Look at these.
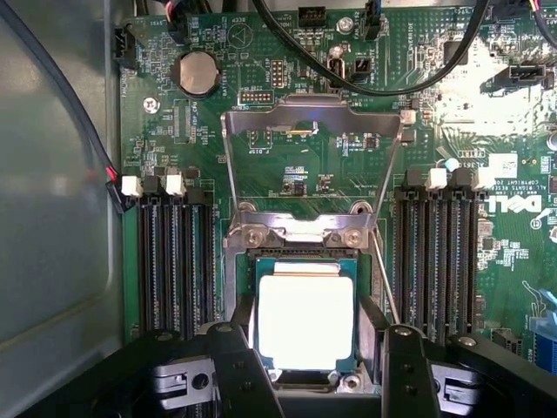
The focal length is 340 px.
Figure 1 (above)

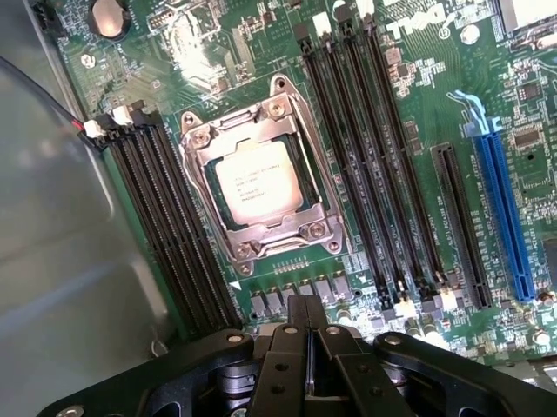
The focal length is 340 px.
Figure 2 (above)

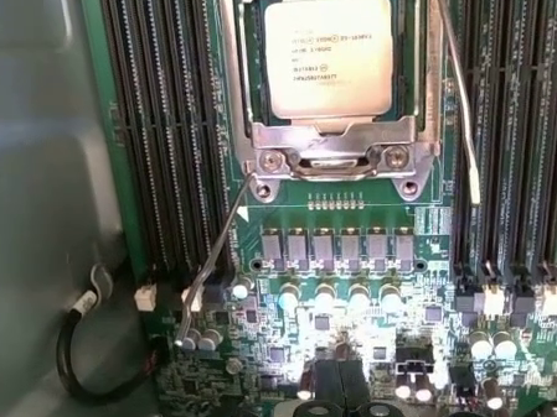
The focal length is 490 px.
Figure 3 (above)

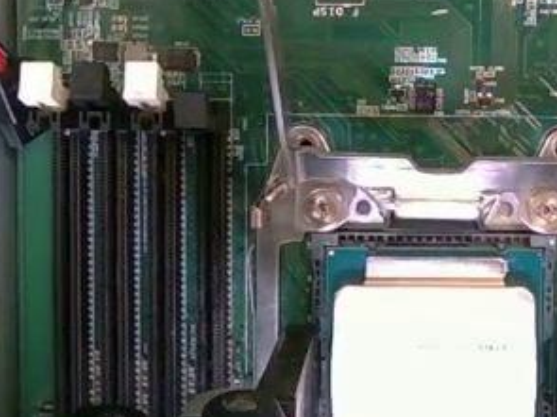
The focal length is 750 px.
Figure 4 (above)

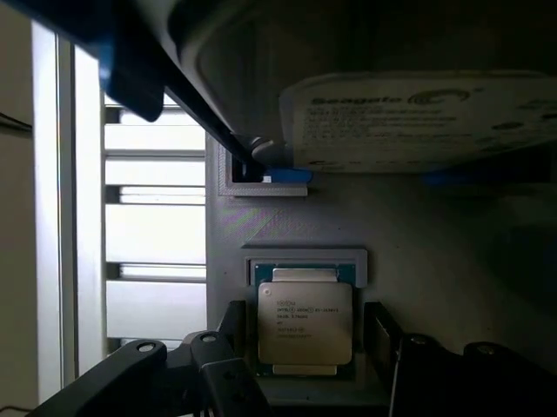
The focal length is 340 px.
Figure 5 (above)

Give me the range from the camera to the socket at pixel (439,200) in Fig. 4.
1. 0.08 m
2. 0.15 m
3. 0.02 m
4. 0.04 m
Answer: 2. 0.15 m
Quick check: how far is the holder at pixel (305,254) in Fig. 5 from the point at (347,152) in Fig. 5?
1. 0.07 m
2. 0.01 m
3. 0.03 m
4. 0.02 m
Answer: 1. 0.07 m
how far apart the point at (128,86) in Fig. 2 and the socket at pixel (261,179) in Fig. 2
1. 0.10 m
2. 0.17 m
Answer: 1. 0.10 m
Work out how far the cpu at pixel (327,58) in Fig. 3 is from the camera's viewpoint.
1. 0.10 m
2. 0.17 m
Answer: 2. 0.17 m
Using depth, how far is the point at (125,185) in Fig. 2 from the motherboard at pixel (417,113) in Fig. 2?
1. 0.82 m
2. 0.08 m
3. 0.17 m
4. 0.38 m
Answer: 3. 0.17 m
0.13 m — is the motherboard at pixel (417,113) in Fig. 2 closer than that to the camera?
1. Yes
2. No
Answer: 2. No
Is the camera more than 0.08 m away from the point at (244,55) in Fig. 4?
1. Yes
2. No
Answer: 1. Yes
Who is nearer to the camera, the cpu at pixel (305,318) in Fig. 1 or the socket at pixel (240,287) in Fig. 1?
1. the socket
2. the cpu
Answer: 2. the cpu
